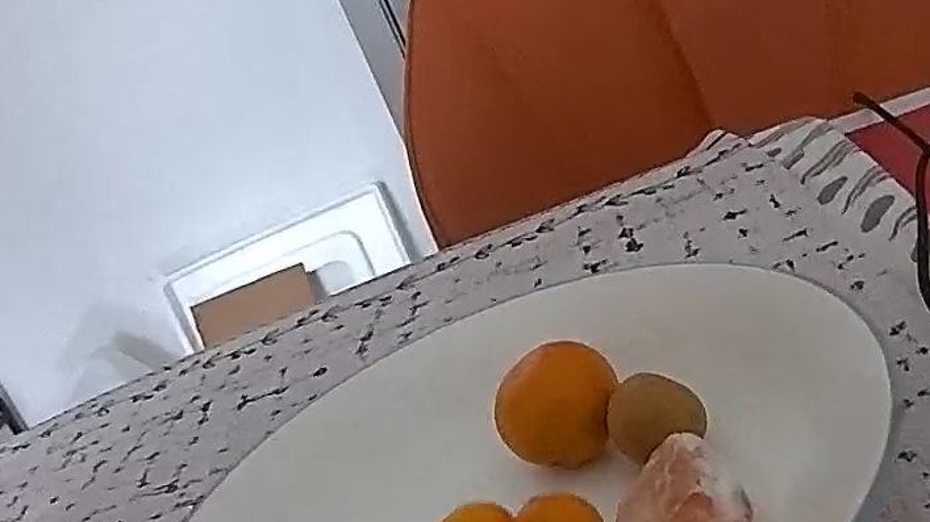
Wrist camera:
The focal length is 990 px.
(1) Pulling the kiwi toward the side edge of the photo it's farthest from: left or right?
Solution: left
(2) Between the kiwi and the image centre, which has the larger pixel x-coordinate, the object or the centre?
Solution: the object
